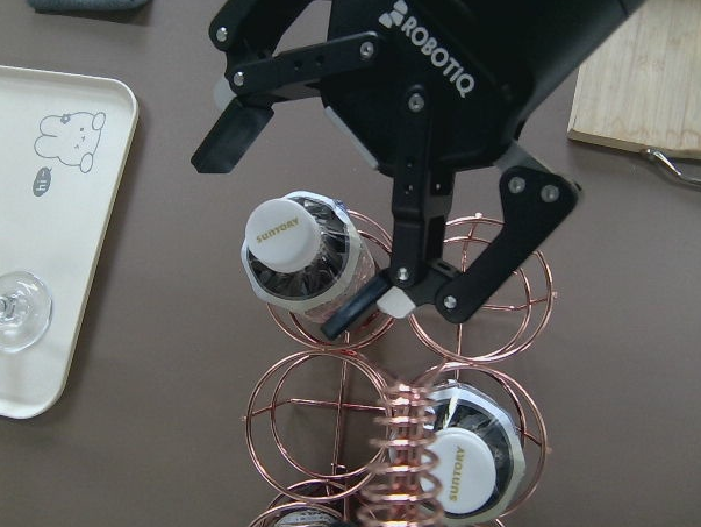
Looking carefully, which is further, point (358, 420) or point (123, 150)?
point (123, 150)

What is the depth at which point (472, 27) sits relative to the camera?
0.583ft

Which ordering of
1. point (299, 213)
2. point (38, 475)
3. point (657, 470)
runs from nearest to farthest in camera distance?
point (299, 213) < point (657, 470) < point (38, 475)

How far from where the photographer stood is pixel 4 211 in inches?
19.30

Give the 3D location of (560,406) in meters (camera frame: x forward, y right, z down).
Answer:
(0.415, 0.161, 0.110)

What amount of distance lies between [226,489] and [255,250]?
0.808ft

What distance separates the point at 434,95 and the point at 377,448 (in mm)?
309

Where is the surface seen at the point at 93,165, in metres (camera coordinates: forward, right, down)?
(0.490, -0.233, -0.089)

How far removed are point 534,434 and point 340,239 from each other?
24.0cm

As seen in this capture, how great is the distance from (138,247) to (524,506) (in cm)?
37.7

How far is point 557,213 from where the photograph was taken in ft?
0.579

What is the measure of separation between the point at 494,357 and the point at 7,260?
427 mm

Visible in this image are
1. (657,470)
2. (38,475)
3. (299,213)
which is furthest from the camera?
(38,475)

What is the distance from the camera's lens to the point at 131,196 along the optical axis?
48.3cm

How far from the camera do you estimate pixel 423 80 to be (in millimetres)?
189

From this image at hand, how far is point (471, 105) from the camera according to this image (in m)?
0.184

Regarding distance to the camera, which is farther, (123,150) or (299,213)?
(123,150)

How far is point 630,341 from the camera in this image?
1.375 ft

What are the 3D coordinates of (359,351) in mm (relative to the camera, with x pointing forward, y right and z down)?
(437, 8, 71)

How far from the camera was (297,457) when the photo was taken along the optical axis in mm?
427

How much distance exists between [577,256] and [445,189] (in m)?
0.270

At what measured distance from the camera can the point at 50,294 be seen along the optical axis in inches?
18.47

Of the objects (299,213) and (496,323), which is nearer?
(299,213)
